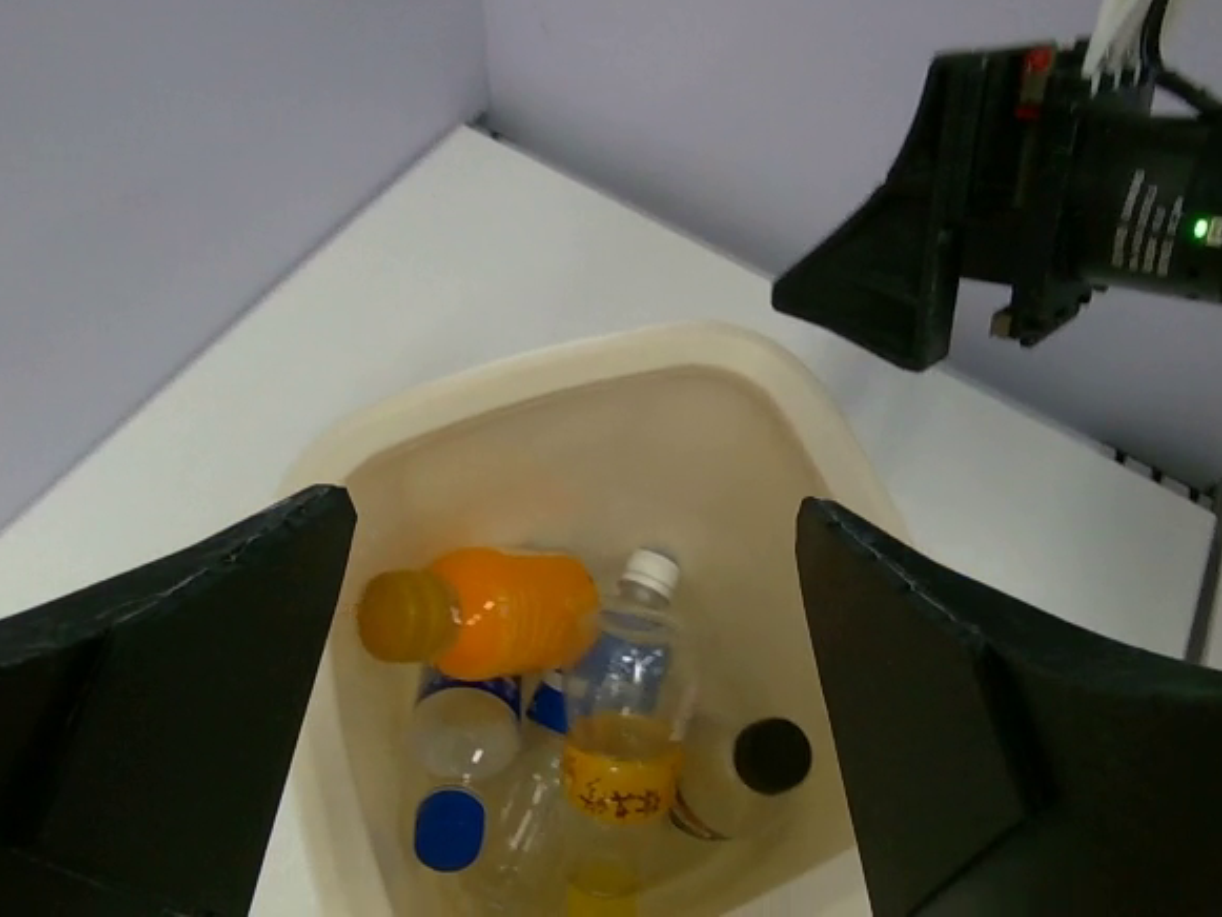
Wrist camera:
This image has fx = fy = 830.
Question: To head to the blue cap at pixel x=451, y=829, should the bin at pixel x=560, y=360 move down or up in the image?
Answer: Down

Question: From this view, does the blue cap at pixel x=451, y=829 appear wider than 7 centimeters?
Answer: No

